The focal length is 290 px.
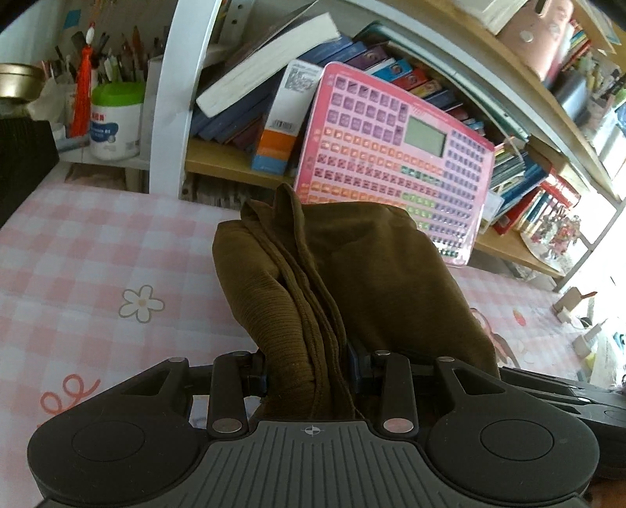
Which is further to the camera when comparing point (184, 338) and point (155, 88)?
point (155, 88)

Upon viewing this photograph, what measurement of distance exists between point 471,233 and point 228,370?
1.493ft

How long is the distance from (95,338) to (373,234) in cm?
21.6

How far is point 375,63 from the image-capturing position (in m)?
0.307

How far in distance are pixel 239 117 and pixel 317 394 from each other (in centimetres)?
35.0

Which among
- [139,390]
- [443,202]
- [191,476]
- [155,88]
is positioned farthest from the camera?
[443,202]

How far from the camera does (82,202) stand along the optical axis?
25.6 centimetres

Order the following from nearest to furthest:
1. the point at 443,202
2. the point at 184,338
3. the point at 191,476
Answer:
the point at 191,476, the point at 184,338, the point at 443,202

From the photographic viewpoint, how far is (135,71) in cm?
32.4

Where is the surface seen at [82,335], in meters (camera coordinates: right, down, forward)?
(-0.178, 0.051, 0.169)

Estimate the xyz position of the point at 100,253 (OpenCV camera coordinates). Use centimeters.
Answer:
(-20.3, -1.5, 22.4)

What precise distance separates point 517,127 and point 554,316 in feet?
1.454

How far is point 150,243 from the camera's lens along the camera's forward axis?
258 millimetres

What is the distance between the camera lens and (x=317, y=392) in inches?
4.30

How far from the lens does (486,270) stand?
51.0 cm

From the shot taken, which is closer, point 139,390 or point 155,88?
point 139,390

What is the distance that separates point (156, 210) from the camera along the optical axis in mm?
292

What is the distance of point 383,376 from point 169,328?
7.16 inches

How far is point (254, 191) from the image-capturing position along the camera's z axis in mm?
371

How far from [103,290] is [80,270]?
3.5 centimetres

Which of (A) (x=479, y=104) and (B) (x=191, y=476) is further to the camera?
(A) (x=479, y=104)

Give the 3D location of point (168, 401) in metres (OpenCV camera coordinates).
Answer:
(-0.039, 0.035, 0.066)

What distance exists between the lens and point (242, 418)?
6.3cm
